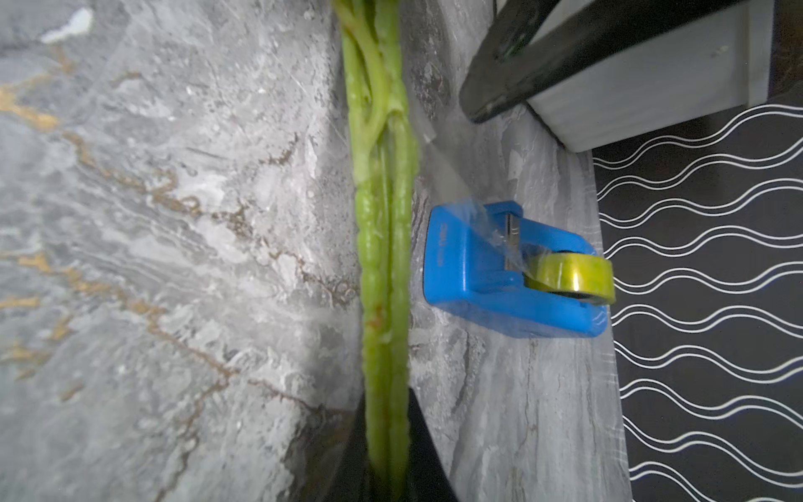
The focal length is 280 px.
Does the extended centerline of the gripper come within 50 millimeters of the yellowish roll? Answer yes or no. no
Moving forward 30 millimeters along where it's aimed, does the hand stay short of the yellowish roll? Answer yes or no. yes
